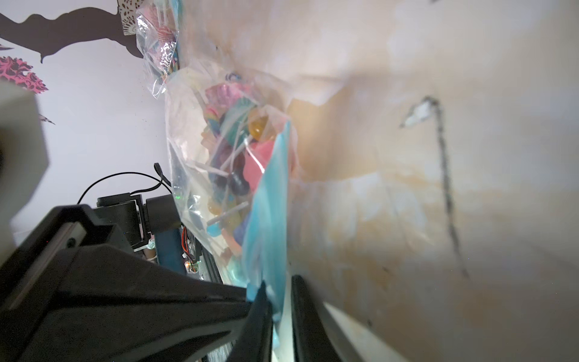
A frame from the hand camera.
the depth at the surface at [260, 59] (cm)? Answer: Approx. 9.8 cm
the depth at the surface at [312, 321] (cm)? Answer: Approx. 6.7 cm
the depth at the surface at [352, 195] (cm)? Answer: Approx. 6.5 cm
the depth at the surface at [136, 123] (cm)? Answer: Approx. 56.9 cm
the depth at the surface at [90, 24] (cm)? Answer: Approx. 43.7 cm
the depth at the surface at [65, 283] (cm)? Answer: Approx. 7.7 cm
